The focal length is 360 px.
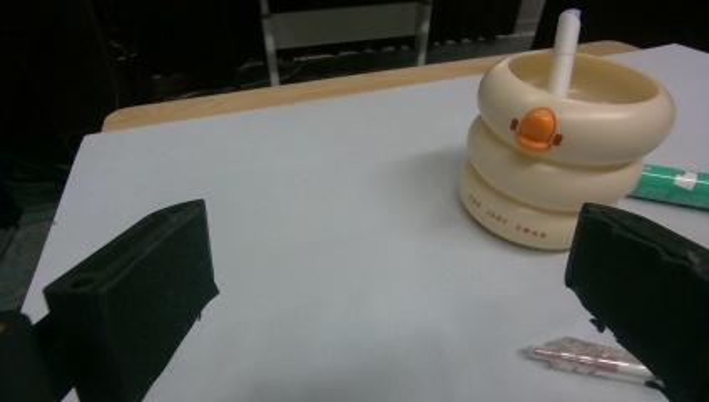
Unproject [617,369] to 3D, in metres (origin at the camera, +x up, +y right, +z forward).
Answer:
(-0.082, 0.129, 0.177)

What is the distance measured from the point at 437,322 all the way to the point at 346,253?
6.9cm

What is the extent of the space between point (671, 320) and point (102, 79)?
1445mm

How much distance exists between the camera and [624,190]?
20.2cm

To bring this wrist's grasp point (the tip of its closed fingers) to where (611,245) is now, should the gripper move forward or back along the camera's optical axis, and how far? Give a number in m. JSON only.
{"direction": "back", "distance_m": 0.037}

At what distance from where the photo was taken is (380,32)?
5.750 ft

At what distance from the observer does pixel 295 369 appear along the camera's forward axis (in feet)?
0.58

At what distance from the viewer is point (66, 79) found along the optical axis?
1108mm

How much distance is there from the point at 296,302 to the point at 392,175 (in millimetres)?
135

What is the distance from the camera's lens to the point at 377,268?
22.4 centimetres

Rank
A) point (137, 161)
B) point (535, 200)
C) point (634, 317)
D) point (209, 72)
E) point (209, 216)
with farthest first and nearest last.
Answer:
point (209, 72) → point (137, 161) → point (209, 216) → point (535, 200) → point (634, 317)

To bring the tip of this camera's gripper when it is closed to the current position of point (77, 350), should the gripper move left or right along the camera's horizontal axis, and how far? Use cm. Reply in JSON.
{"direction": "left", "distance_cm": 5.2}

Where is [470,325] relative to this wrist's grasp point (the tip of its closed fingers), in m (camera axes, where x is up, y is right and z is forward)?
(-0.059, 0.053, 0.081)

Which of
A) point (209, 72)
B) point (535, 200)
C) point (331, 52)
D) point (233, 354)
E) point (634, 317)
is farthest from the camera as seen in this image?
point (331, 52)

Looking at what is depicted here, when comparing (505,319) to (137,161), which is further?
(137,161)

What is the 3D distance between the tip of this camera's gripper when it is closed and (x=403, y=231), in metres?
0.14

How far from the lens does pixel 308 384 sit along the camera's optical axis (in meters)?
0.17

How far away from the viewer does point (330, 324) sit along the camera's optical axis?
0.640ft

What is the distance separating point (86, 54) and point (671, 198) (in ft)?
4.63

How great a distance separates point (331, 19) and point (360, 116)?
146.7 cm

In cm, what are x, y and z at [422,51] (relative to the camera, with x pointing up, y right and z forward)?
(75.3, 33.6, 180.6)

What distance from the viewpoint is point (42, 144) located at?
1178mm

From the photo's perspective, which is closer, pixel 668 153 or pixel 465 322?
pixel 465 322

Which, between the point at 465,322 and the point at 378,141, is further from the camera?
the point at 378,141

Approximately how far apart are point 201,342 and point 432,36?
242.6cm

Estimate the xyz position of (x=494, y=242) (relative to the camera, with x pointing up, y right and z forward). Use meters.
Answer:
(-0.026, 0.092, 0.240)

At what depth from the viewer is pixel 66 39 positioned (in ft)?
3.46
